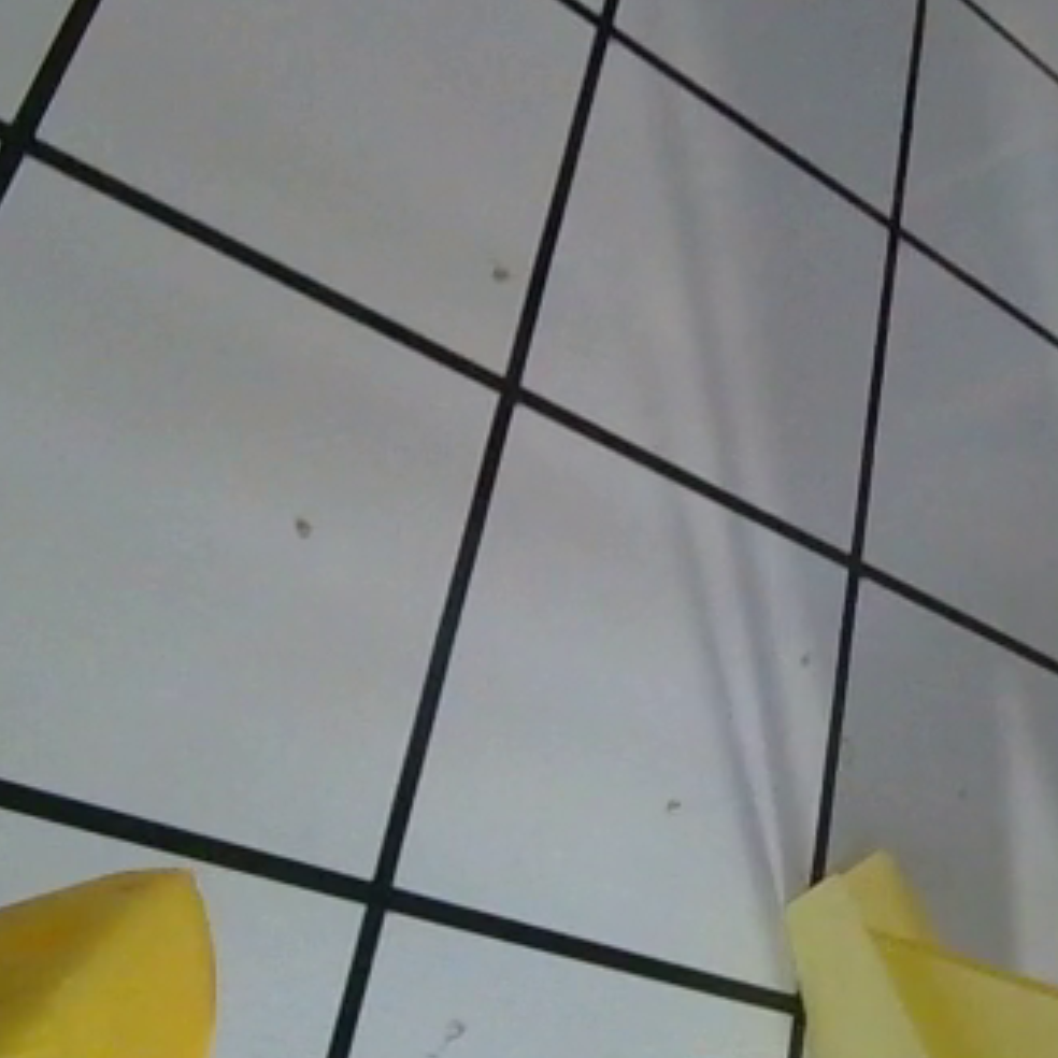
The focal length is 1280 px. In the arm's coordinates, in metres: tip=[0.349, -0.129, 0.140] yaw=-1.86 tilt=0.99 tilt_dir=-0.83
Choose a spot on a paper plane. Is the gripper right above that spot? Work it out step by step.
Paper plane: pixel (920, 1043)
Where the gripper would land: (106, 926)
Offset right in the picture ≈ 0.160 m
Offset up in the picture ≈ -0.023 m
Picture right, in the arm's axes = (cos(yaw), sin(yaw)) = (cos(-1.86), sin(-1.86)) = (-0.285, -0.958)
Picture up, in the arm's axes = (-sin(yaw), cos(yaw)) = (0.958, -0.285)
Move = offset right × picture right + offset up × picture up = 0.160 × (-0.285, -0.958) + (-0.023) × (0.958, -0.285) = (-0.068, -0.147) m
Goal = tip + move = (0.349, -0.129) + (-0.068, -0.147) = (0.281, -0.276) m
Distance to move = √((-0.068)² + (-0.147)²) = 0.162 m
Lined up (within 0.02 m)? 0.162 ≥ 0.02, so no
